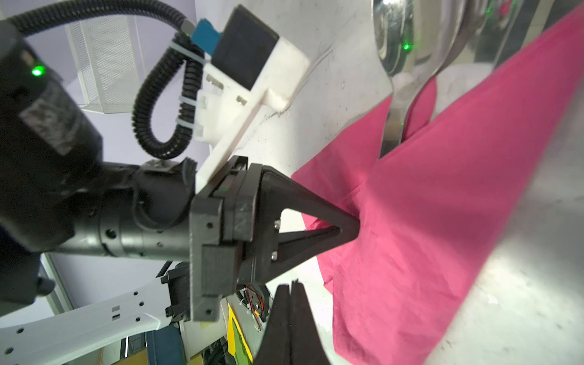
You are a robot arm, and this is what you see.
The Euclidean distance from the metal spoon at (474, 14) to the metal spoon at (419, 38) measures 2 cm.
